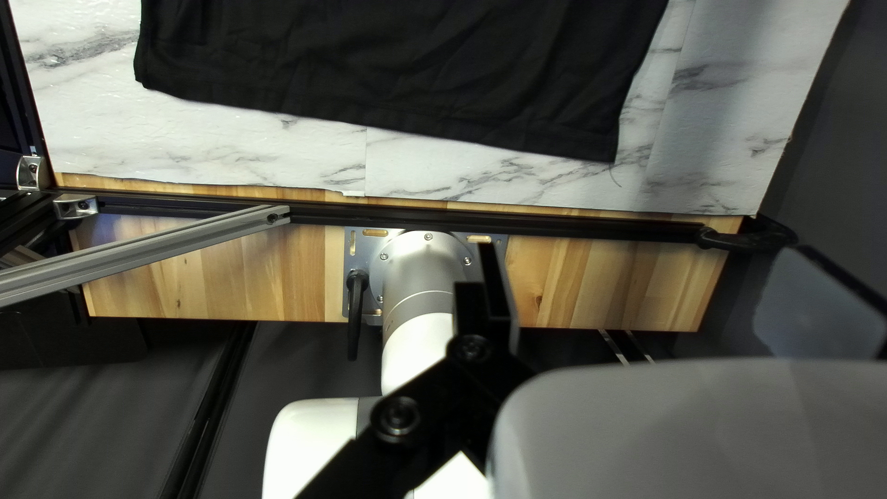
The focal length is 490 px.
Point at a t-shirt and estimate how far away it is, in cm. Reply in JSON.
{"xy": [503, 73], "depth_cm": 47.5}
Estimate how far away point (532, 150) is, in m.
0.51
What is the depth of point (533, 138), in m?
0.51
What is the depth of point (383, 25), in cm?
44.7
